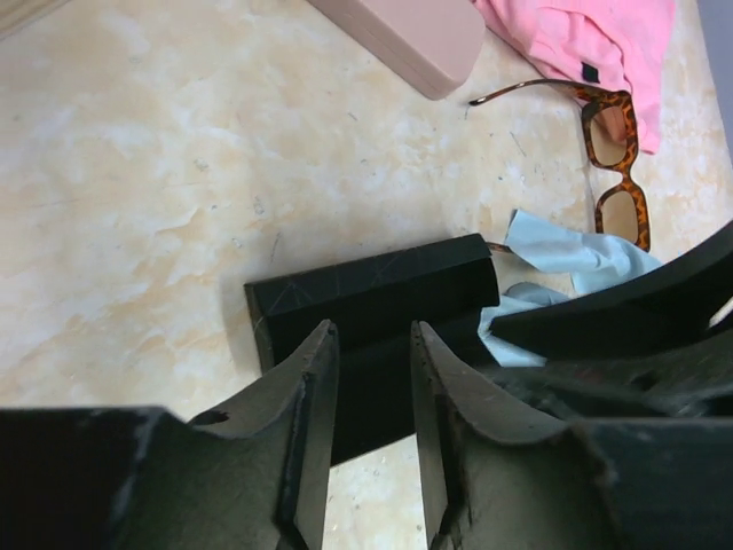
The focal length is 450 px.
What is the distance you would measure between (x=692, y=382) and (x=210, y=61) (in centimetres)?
27.3

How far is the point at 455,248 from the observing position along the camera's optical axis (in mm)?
292

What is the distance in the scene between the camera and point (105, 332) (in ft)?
0.714

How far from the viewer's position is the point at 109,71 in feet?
0.749

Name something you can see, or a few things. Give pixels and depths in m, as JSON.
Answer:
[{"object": "sunglasses", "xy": [629, 123], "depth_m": 0.381}, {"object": "black case", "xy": [368, 287], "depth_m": 0.253}]

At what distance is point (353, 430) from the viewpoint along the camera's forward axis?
247mm

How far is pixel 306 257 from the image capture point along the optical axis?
27.1 cm

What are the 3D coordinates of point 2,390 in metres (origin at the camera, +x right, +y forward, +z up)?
(-0.164, 0.197, -0.051)

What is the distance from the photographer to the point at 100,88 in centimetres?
22.6

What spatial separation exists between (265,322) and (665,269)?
0.181 metres

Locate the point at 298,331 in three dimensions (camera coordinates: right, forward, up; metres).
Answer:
(-0.039, 0.238, -0.030)

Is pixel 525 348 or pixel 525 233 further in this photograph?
pixel 525 233

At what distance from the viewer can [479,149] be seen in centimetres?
34.8

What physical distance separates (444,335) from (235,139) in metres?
0.182

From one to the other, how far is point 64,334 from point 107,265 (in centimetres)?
3.7

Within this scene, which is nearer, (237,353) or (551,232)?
(237,353)

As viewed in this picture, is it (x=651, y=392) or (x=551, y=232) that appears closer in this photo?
(x=651, y=392)

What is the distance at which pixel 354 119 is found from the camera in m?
0.296
